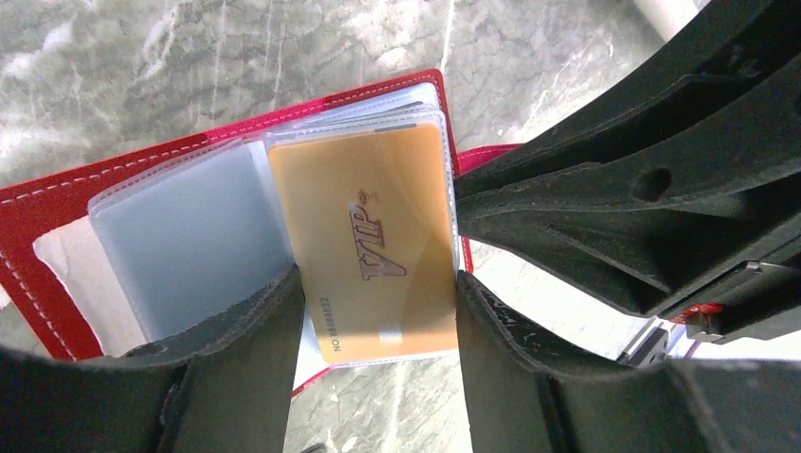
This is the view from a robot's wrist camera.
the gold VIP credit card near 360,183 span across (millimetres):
53
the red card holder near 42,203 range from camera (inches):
4.0
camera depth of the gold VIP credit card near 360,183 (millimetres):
129
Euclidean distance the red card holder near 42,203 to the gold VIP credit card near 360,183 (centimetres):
8.3
